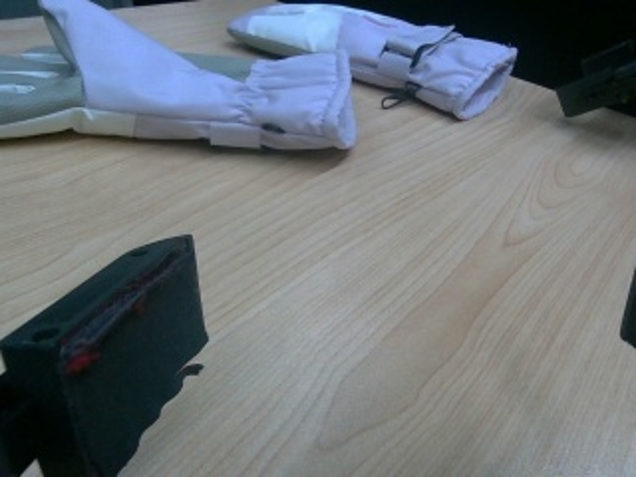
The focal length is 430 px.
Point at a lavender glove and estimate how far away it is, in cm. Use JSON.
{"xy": [446, 68], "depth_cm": 31.3}
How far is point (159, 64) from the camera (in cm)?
24.1
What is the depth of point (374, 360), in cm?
14.9
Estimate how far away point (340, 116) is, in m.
0.232
